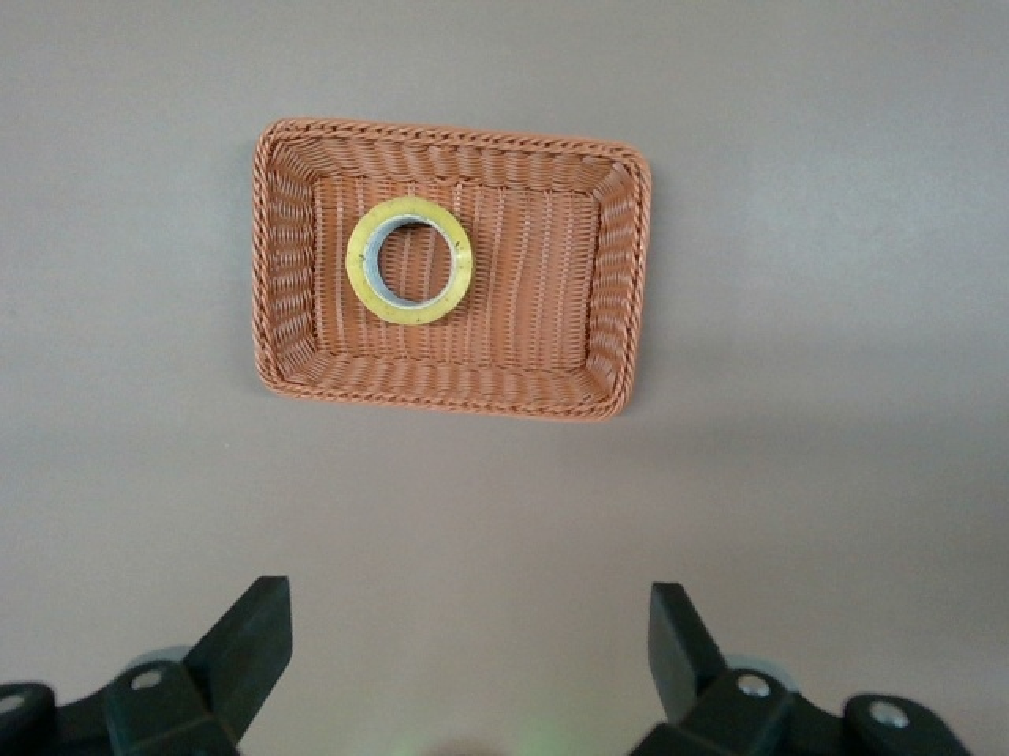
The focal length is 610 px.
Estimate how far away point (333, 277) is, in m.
0.596
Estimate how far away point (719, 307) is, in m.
0.604
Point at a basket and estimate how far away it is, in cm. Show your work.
Position in the image: (617, 266)
Edge pixels: (253, 253), (643, 285)
Size in the image = √((643 - 253)² + (285 - 253)²) = 391 px
True size ≈ 34.5 cm
Depth = focal length · true size / size in the image = 610 · 34.5 / 391 = 53.8 cm
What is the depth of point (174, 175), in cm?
58.6
